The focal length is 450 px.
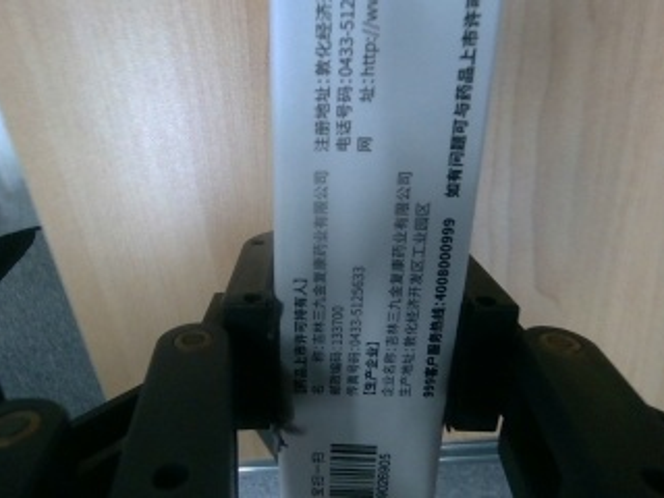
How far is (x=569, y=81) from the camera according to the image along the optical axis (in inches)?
7.94

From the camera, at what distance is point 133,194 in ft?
0.68

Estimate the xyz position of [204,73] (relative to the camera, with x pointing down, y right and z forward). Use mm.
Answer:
(-75, -55, 189)

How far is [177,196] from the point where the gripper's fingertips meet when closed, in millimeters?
127

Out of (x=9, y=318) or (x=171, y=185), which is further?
(x=9, y=318)

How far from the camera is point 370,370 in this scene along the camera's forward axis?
7.9 centimetres

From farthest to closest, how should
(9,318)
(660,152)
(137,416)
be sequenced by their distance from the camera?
(9,318)
(660,152)
(137,416)

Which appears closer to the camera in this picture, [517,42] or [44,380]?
[517,42]

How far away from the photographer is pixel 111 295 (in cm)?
22.8

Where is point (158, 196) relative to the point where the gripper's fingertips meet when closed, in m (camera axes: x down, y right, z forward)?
(-0.032, -0.084, 0.096)

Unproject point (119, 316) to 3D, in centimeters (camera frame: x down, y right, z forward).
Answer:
(3.6, -11.4, 23.3)

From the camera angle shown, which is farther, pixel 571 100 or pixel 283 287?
pixel 571 100

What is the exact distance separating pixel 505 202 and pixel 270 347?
0.582ft

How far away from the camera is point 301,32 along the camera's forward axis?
5.9 centimetres

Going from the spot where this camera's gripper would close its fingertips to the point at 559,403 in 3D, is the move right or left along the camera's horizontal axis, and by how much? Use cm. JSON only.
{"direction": "right", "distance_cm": 2.8}

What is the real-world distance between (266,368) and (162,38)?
162 millimetres

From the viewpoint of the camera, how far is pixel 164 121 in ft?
0.64

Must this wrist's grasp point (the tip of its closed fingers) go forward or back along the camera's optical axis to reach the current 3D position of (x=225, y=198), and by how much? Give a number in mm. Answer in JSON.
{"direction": "forward", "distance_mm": 99}

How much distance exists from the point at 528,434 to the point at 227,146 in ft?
0.56

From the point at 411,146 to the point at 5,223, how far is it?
0.32 meters

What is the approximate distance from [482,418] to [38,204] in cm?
21.4

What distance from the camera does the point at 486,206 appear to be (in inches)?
8.75

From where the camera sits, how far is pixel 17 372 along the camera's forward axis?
95.9 cm

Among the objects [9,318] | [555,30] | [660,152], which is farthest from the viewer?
[9,318]

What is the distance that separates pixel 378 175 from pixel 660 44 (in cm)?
20.2

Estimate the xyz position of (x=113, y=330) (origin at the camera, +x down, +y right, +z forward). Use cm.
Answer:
(4.4, -11.9, 23.7)

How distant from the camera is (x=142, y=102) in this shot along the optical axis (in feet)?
0.63
